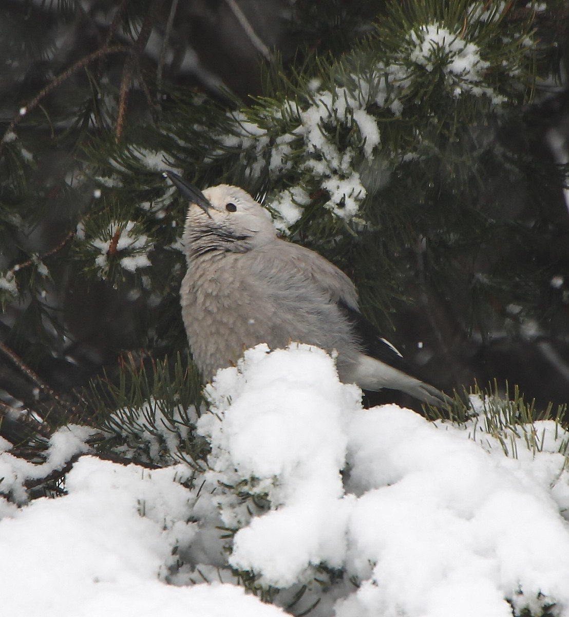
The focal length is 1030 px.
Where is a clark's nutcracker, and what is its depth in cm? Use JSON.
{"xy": [273, 295], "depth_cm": 72.3}
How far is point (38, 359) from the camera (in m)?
0.802
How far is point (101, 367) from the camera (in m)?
0.836
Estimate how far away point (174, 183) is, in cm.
69.1
